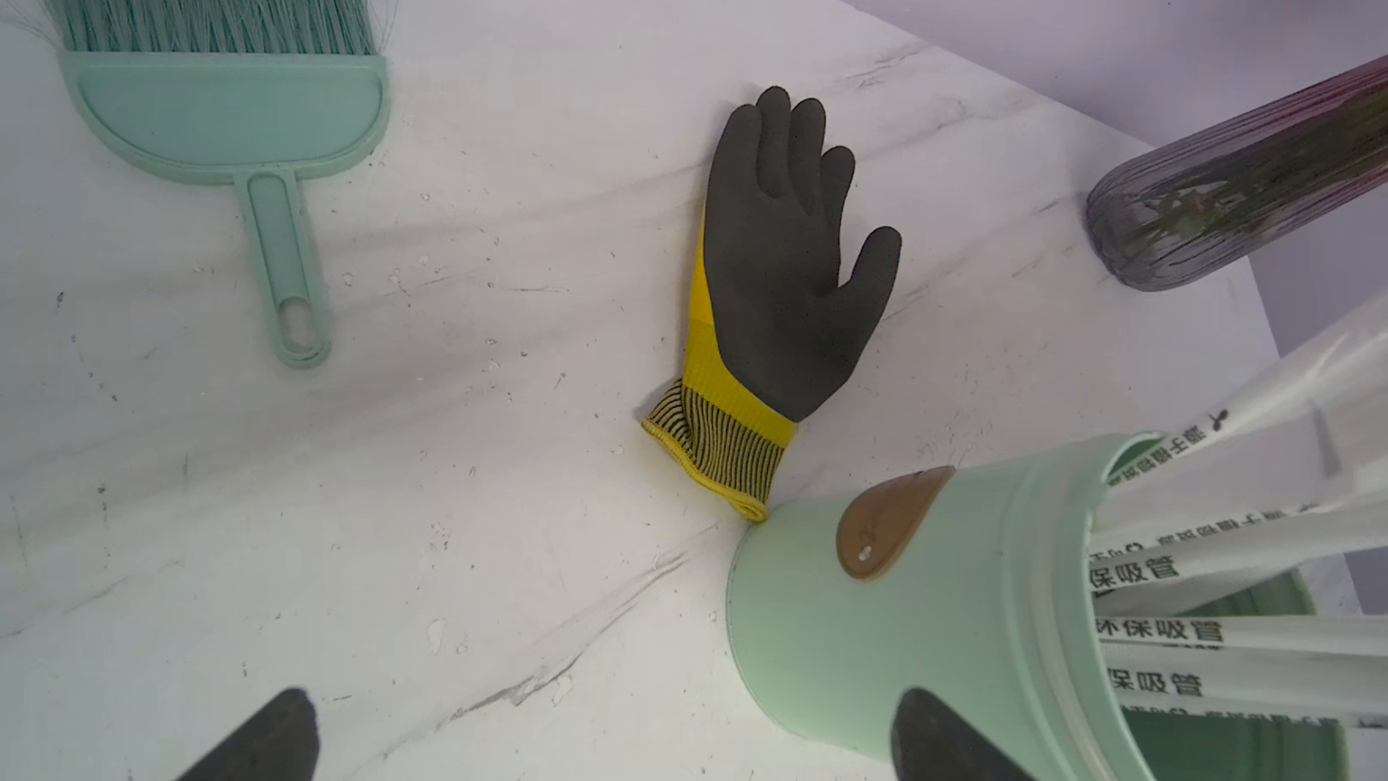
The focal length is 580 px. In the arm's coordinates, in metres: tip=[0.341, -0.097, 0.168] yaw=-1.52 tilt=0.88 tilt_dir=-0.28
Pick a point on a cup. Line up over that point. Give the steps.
Cup: pixel (872, 627)
Spot straight below the gripper: (472, 664)
Offset right in the image ≈ 0.126 m
Offset up in the image ≈ 0.013 m
Image right, in the arm's axes = (cos(yaw), sin(yaw)) = (cos(-1.52), sin(-1.52)) = (0.051, -0.999)
Image up, in the arm's axes = (-sin(yaw), cos(yaw)) = (0.999, 0.051)
Move = offset right × image right + offset up × image up = 0.126 × (0.051, -0.999) + 0.013 × (0.999, 0.051) = (0.019, -0.125) m
Target = tip + move = (0.341, -0.097) + (0.019, -0.125) = (0.360, -0.222) m
Length of the move = √(0.019² + (-0.125)²) = 0.126 m
Lined up to begin with (within 0.02 m)? 0.126 ≥ 0.02, so no
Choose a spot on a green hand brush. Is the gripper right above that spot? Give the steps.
Green hand brush: pixel (218, 84)
Spot straight below the gripper: (472, 664)
Offset right in the image ≈ -0.124 m
Offset up in the image ≈ 0.212 m
Image right, in the arm's axes = (cos(yaw), sin(yaw)) = (cos(-1.52), sin(-1.52)) = (0.051, -0.999)
Image up, in the arm's axes = (-sin(yaw), cos(yaw)) = (0.999, 0.051)
Move = offset right × image right + offset up × image up = -0.124 × (0.051, -0.999) + 0.212 × (0.999, 0.051) = (0.205, 0.135) m
Target = tip + move = (0.341, -0.097) + (0.205, 0.135) = (0.546, 0.038) m
Length of the move = √(0.205² + 0.135²) = 0.245 m
Lined up (within 0.02 m)? 0.245 ≥ 0.02, so no
